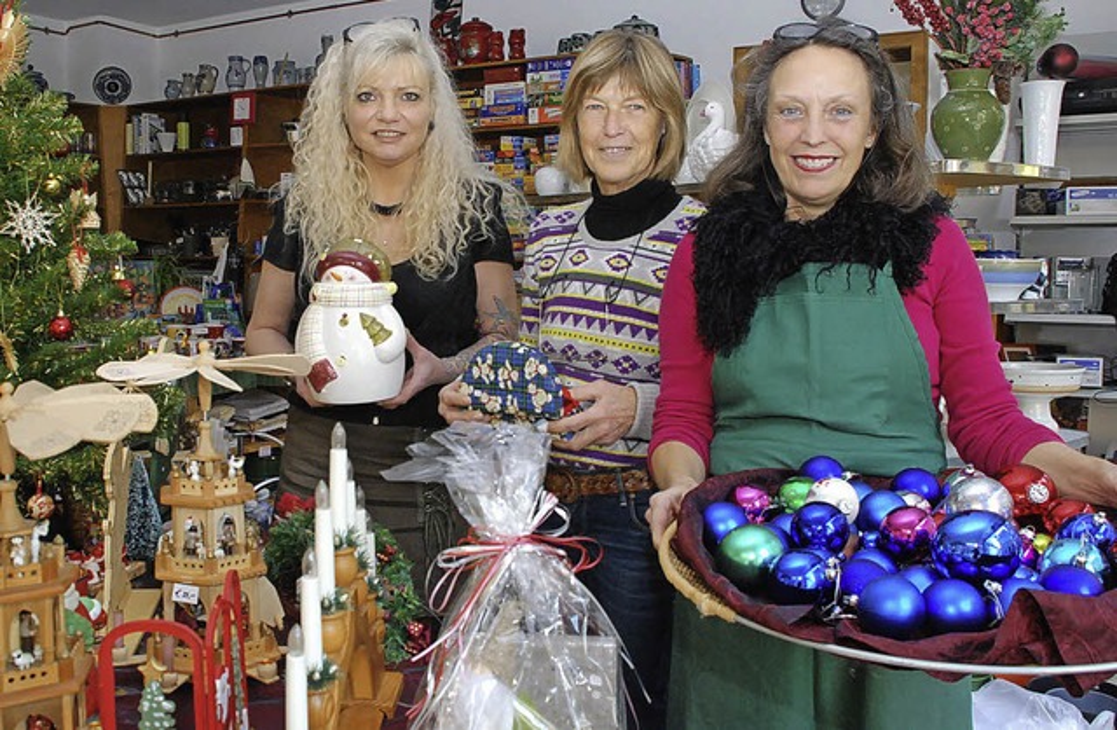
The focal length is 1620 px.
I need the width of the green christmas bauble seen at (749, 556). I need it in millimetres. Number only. 63
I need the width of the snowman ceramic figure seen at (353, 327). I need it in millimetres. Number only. 128
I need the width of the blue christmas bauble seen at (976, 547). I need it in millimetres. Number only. 84
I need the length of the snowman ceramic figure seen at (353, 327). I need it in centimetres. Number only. 19.7
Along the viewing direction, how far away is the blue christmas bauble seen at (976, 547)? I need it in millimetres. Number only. 1518
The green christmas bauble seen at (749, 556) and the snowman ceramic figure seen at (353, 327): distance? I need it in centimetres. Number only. 65.6
